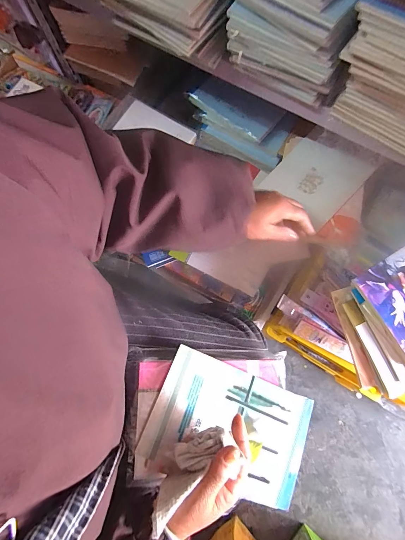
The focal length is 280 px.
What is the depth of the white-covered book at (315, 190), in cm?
50.4
